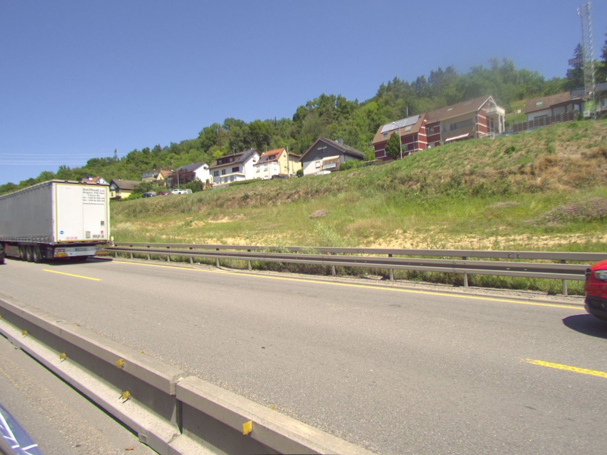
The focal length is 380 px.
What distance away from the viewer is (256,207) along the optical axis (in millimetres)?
59297

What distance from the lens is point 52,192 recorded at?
57.4ft

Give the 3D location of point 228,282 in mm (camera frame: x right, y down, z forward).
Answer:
(-2195, 1569, 11125)

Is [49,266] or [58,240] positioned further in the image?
[49,266]

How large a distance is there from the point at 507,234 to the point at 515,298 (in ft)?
32.7

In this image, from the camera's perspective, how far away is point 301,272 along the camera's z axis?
12.6 metres

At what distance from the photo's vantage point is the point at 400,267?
10009 mm

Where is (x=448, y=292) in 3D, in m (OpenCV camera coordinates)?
(3.26, 1.42, 8.56)

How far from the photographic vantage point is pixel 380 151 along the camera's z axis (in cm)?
6960

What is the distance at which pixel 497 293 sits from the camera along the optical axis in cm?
818

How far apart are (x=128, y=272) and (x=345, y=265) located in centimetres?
884

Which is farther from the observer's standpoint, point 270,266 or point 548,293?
point 270,266

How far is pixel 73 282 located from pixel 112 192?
7.63 metres

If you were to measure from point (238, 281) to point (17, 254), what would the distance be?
58.3ft

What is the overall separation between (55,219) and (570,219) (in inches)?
904

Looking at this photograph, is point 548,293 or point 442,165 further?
point 442,165

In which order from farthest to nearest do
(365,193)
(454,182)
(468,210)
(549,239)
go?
1. (365,193)
2. (454,182)
3. (468,210)
4. (549,239)

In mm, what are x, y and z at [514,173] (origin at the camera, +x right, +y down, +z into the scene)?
(15337, -3812, 27652)

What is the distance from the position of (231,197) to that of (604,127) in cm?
5106

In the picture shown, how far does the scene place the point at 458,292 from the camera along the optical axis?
27.6 feet

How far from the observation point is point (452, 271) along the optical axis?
29.8 ft

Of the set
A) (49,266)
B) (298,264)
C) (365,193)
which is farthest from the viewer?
(365,193)

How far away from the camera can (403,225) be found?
24832mm
